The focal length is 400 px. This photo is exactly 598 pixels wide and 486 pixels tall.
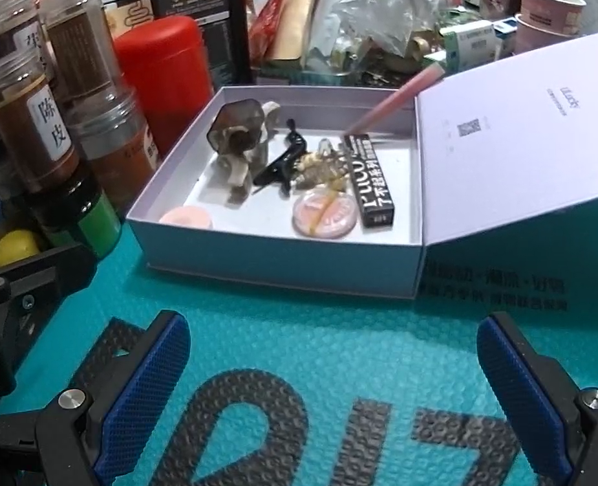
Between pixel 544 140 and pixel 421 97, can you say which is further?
pixel 421 97

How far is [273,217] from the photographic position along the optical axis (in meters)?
0.35

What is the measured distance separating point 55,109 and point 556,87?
42.4 centimetres

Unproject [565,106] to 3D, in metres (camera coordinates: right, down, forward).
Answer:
(0.202, -0.100, 0.240)

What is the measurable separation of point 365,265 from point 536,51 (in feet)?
0.92

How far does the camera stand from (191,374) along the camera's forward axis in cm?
25.9

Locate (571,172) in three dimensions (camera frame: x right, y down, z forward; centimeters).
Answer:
(17.0, -4.1, 20.4)

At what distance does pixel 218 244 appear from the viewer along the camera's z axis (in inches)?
11.05

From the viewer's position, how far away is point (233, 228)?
35.0 centimetres

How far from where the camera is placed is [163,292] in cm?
31.1

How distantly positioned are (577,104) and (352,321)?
0.24m

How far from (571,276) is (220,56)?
460 mm

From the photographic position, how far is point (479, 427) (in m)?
0.21

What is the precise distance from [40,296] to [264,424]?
165 mm

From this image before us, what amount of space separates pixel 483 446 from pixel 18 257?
1.291 ft

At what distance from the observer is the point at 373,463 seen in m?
0.21

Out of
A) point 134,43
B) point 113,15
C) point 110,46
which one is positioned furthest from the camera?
point 113,15

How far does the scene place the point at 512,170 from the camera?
23.4 centimetres

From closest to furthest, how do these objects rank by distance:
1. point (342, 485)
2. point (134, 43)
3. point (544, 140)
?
point (342, 485)
point (544, 140)
point (134, 43)

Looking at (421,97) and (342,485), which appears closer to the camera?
(342,485)

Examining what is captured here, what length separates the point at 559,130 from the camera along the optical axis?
23.0 centimetres

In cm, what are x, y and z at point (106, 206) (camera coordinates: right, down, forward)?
(-17.9, -3.0, 33.8)

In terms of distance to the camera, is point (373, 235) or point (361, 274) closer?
point (361, 274)
